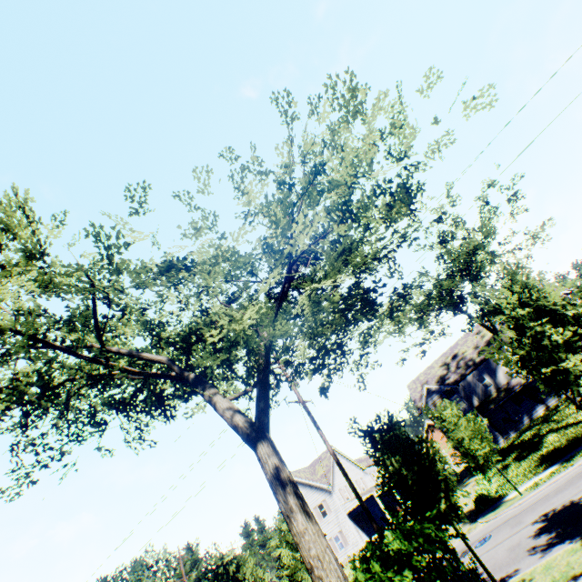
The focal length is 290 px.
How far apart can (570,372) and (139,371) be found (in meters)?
12.2

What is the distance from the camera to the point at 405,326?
34.0 meters

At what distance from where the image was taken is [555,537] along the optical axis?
10.3 meters

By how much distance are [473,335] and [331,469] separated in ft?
85.5

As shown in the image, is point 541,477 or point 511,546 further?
point 541,477

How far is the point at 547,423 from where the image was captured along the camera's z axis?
25.0 metres

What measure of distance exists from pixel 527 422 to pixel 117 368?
38711 millimetres

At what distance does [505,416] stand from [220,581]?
31.2m

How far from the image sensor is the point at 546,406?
1166 inches

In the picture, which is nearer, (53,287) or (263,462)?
(53,287)

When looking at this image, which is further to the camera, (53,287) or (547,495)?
(547,495)

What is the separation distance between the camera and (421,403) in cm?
3488

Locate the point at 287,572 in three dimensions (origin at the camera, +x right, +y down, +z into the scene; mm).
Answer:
(-251, 22170, 22922)

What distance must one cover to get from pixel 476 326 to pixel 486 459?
24.9 m

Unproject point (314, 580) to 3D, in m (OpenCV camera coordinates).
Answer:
(0.33, 4.15, 4.17)

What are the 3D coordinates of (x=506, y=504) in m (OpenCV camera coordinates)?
(12.83, 12.66, 17.28)

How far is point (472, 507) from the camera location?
2159cm

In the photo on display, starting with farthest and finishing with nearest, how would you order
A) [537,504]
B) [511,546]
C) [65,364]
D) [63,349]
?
[537,504] > [511,546] > [63,349] > [65,364]

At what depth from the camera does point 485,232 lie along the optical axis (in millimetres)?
21500

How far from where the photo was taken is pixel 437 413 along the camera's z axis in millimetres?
20500

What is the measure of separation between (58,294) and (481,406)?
39440 mm

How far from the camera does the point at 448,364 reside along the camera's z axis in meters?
38.2

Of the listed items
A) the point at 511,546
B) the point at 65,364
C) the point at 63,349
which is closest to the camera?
the point at 65,364
